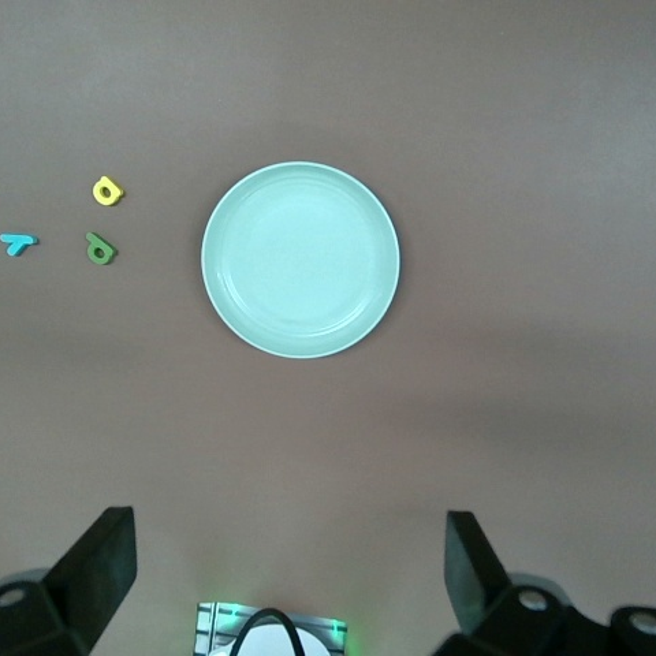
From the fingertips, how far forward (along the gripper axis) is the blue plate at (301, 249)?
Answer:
Still 39.8 centimeters.
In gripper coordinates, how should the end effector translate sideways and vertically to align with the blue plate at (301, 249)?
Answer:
Move the gripper 1.5 centimeters left and 9.8 centimeters up.
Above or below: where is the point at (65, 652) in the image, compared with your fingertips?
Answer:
The point at (65, 652) appears below the fingertips in the image.
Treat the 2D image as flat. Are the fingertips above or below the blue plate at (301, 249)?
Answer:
In the 2D image, the fingertips are below the blue plate at (301, 249).
